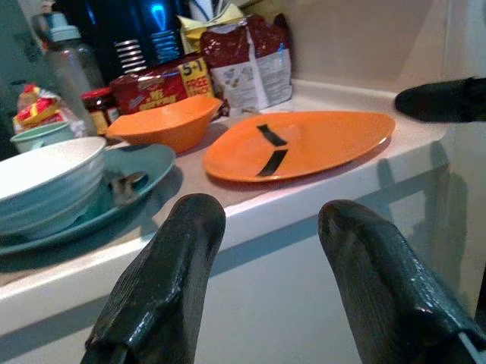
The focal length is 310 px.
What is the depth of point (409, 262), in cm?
6.4
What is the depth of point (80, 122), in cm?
54.9
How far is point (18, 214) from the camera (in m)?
0.257
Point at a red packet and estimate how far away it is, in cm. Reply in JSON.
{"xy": [156, 87], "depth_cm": 56.4}
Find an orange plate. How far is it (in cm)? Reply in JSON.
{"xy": [301, 144], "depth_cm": 38.9}
